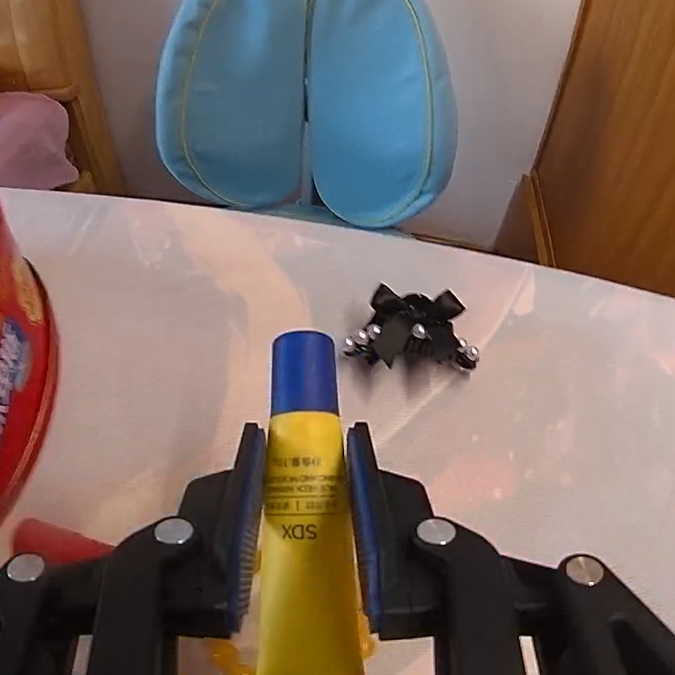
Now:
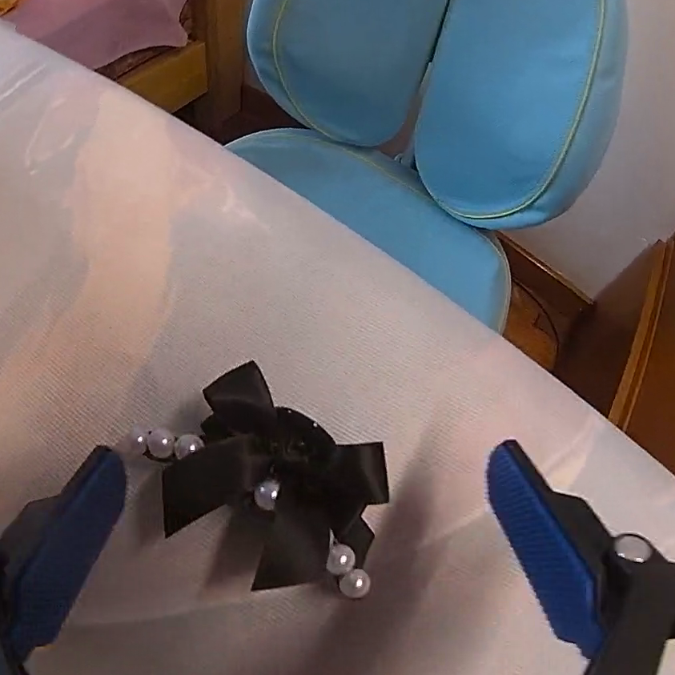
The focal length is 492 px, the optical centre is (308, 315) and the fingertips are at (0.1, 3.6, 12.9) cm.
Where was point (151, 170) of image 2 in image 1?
[239, 238]
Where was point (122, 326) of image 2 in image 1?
[285, 317]
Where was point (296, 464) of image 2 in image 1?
[420, 317]
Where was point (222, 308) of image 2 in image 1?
[333, 287]
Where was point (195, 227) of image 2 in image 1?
[289, 257]
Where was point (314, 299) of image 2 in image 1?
[372, 267]
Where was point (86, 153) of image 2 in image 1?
[188, 245]
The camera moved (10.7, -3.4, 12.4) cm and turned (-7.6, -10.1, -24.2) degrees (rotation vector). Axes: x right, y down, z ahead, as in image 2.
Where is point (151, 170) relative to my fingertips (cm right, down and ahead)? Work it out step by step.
Same point in image 1: (239, 238)
Lens distortion: significant, but it mostly cancels in the depth
Corrected for the turn = (239, 238) rotated by (7.6, 10.1, 24.2) degrees = (376, 167)
Disparity in x = 376 - 151 = 225 px
Pixels from centre = 376 - 308 = 68 px
Depth = (focal length * move right - pixels from centre * move ahead) / disparity = (492 * 10.7 - 68 * 12.4) / 225 = (5264.4 - 843.2) / 225 = 4421.2 / 225 = 19.6 cm
Right of the camera ~ -6.7 cm
Down from the camera ~ -6.2 cm
From the fingertips = (right, down, depth) - fingertips = (-6.7, -6.2, 19.6) - (0.1, 3.6, 12.9) = (-6.8, -9.8, 6.7) cm
If I closed now, would that point be between the fingertips? no
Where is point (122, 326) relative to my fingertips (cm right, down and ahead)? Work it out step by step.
Same point in image 1: (285, 317)
Lens distortion: small
Corrected for the turn = (285, 317) rotated by (7.6, 10.1, 24.2) degrees = (385, 261)
Disparity in x = 385 - 122 = 263 px
Pixels from centre = 385 - 308 = 77 px
Depth = (focal length * move right - pixels from centre * move ahead) / disparity = (492 * 10.7 - 77 * 12.4) / 263 = (5264.4 - 954.8) / 263 = 4309.6 / 263 = 16.4 cm
Right of the camera ~ -6.5 cm
Down from the camera ~ 0.4 cm
From the fingertips = (right, down, depth) - fingertips = (-6.5, 0.4, 16.4) - (0.1, 3.6, 12.9) = (-6.6, -3.2, 3.5) cm
If I closed now, would that point be between the fingertips? no
